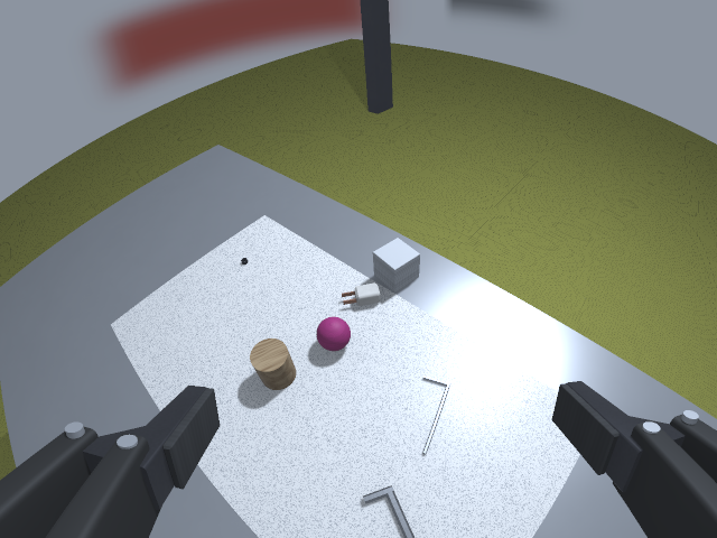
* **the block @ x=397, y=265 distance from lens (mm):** 462
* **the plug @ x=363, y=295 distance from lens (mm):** 464
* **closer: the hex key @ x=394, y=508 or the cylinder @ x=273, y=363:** hex key
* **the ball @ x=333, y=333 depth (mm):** 405
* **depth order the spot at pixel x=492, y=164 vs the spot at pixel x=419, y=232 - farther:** spot at pixel x=492, y=164
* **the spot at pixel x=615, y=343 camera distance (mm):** 1219
